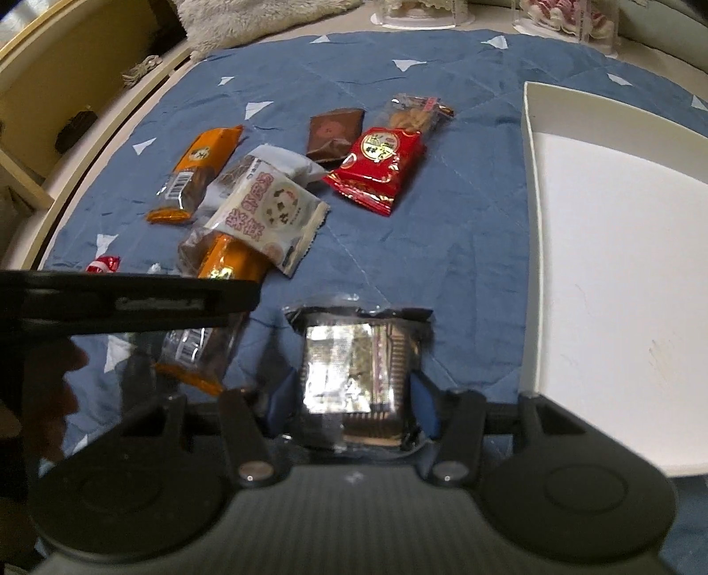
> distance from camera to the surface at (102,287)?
9.5 cm
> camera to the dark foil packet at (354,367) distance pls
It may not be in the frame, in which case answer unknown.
13.3 cm
